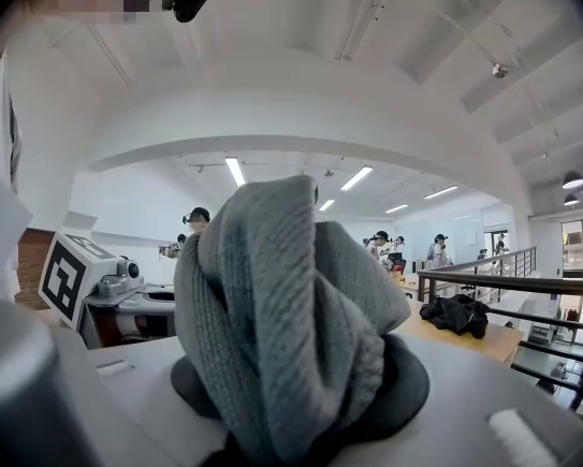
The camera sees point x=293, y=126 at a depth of 1.24 metres.
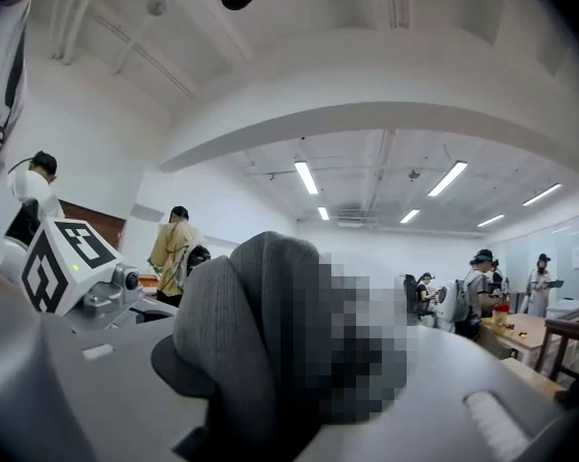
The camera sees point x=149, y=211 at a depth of 1.51 metres.
